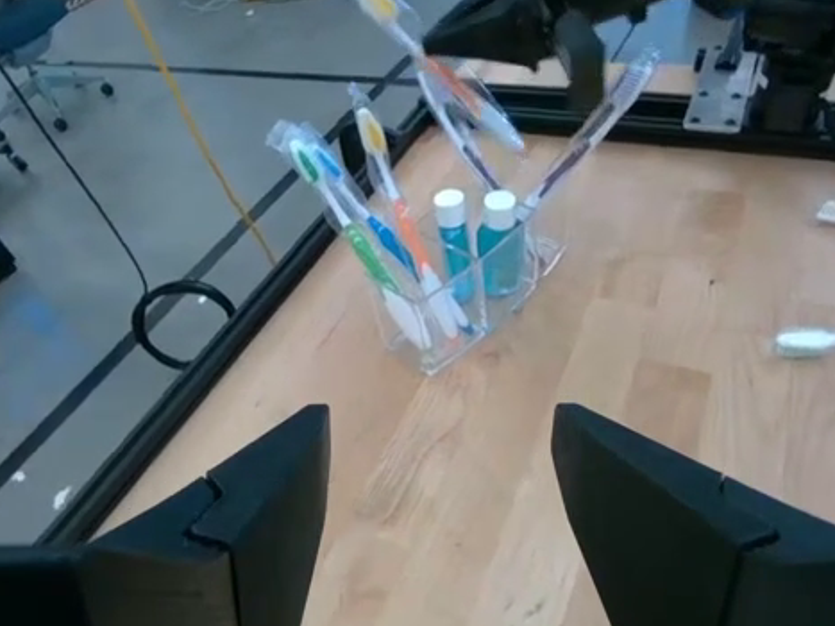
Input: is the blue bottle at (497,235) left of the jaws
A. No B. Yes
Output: A. No
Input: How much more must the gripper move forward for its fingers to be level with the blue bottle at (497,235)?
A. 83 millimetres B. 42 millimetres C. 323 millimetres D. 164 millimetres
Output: C. 323 millimetres
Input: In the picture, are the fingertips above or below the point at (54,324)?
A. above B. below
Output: B. below
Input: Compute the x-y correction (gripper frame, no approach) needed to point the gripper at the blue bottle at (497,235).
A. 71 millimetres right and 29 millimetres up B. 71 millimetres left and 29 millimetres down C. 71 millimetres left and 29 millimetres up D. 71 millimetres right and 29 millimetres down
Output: D. 71 millimetres right and 29 millimetres down
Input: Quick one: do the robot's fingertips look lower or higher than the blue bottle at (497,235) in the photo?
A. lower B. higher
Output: A. lower
